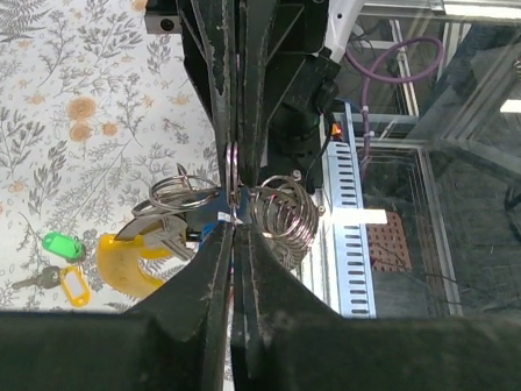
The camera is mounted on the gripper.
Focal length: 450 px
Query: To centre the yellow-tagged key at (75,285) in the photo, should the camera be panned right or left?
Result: left
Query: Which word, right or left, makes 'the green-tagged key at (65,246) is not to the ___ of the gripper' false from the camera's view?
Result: left
